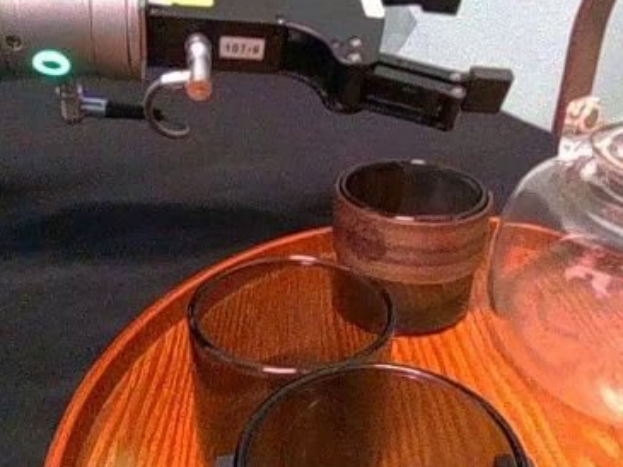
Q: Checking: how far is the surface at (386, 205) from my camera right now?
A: It's 13.5 in away.
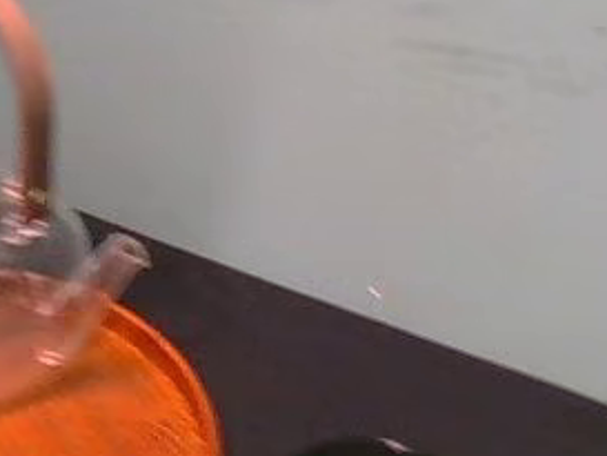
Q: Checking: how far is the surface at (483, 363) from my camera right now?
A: It's 20.0 in away.
